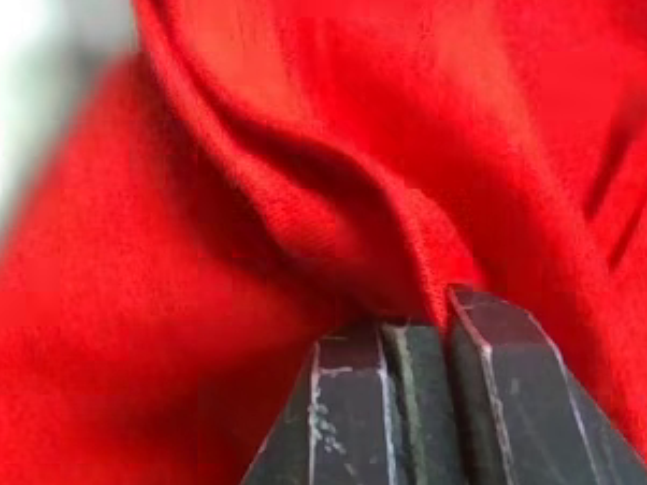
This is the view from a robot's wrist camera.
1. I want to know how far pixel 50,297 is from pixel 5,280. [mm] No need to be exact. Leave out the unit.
6
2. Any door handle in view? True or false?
false
